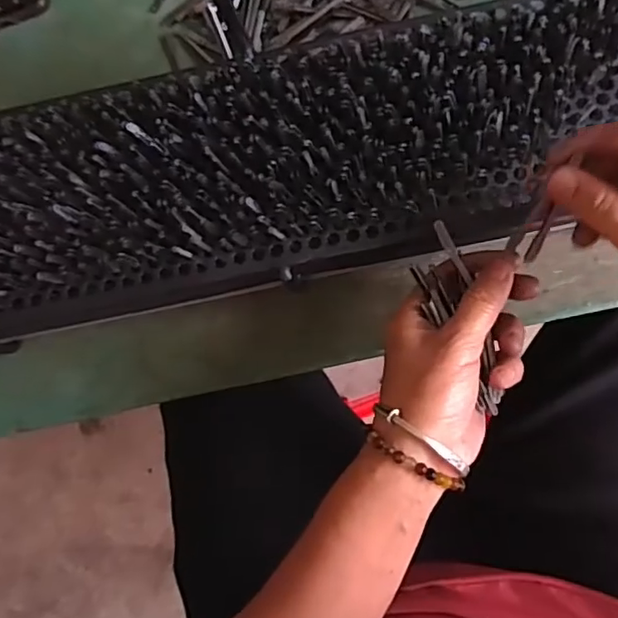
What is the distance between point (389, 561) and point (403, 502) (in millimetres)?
34

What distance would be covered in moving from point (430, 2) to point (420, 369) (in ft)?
0.947

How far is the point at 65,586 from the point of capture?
1.073 m

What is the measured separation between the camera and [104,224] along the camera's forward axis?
35.9 centimetres

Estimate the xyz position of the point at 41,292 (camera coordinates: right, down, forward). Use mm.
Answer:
(-161, -11, 378)

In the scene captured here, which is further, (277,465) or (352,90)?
(277,465)

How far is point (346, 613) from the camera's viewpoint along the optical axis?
0.288 m

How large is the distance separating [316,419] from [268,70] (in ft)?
0.957

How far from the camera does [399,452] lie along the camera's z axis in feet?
0.904

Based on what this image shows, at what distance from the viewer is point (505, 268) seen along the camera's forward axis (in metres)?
0.301

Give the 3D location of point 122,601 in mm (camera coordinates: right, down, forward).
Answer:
(-315, 505, 1070)

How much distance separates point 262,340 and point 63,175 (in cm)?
16.6

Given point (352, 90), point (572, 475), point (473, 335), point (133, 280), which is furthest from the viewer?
point (572, 475)

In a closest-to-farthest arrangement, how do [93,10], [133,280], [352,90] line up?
[352,90] < [133,280] < [93,10]

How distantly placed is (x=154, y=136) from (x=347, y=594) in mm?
275

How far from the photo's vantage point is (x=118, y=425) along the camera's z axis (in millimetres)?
1108

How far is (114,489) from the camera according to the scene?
109.9 cm

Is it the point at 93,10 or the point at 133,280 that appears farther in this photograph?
the point at 93,10

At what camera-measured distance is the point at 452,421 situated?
0.281 meters

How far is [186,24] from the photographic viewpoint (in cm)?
46.2

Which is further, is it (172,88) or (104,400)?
(104,400)

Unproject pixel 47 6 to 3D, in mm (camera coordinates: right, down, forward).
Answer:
(-207, -245, 485)

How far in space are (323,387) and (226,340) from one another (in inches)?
4.77
